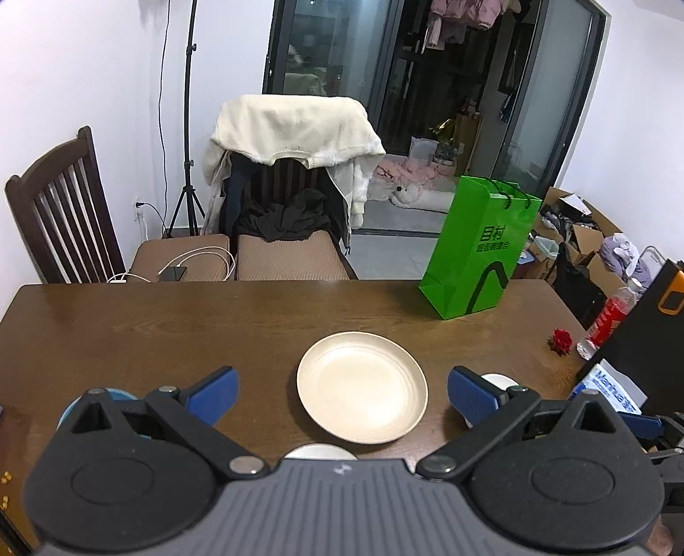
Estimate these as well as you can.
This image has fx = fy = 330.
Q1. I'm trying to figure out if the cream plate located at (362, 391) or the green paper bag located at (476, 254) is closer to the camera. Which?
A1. That's the cream plate.

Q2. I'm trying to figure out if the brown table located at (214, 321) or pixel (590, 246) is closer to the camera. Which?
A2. That's the brown table located at (214, 321).

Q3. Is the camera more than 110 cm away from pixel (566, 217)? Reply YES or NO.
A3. YES

